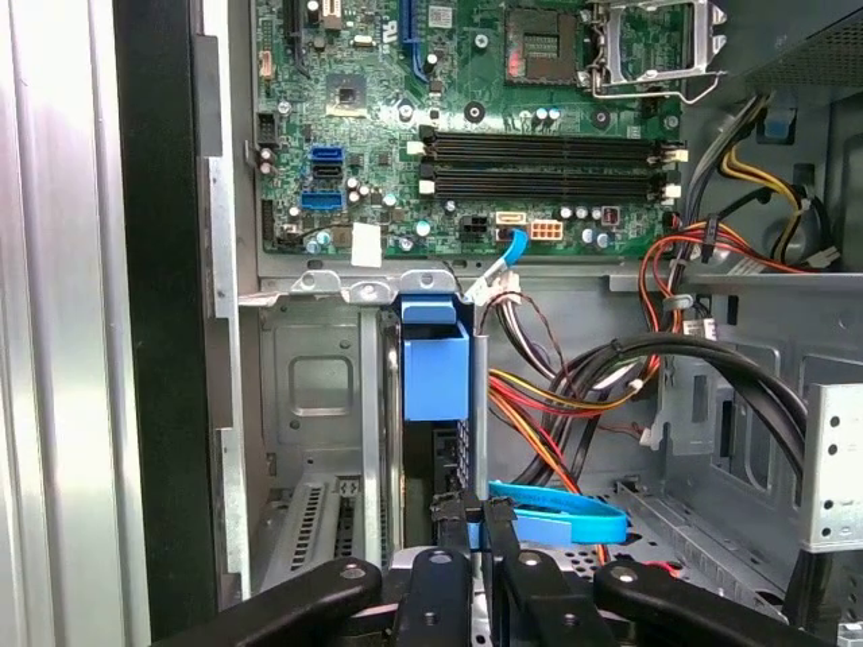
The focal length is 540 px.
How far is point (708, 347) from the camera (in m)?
0.252
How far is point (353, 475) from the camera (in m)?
0.322
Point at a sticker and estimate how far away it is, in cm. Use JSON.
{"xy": [367, 255], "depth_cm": 24.5}
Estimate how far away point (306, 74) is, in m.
0.279
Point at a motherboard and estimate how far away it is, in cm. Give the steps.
Position in the image: (445, 124)
Edge pixels: (256, 128), (678, 128)
Span in pixels = 678 - 256 = 422 px
True span ~ 24.1 cm
Distance from the camera = focal length * true span / span in pixels = 540 * 24.1 / 422 = 30.8 cm
